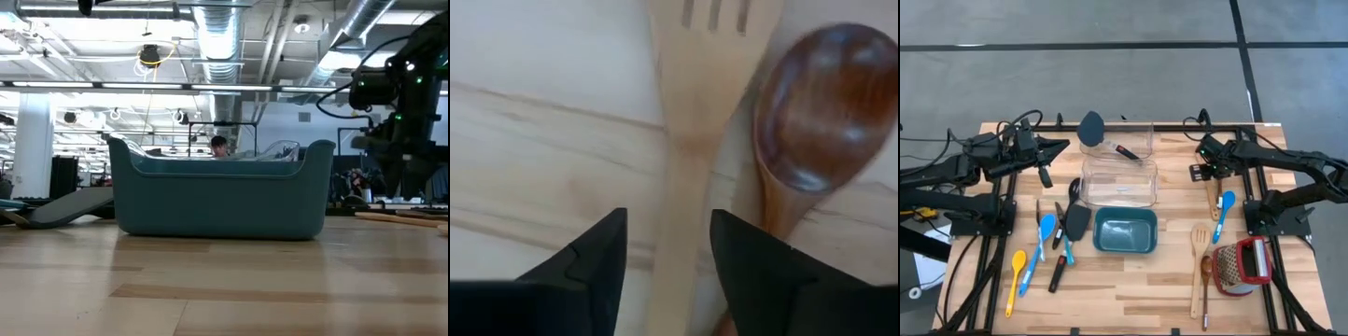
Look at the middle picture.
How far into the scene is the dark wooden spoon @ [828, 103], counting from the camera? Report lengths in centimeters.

12.2cm

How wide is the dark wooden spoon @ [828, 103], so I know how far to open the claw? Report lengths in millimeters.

54mm

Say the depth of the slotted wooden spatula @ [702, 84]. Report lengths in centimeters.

14.2cm

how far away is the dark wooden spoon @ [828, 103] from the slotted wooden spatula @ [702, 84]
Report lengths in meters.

0.053m

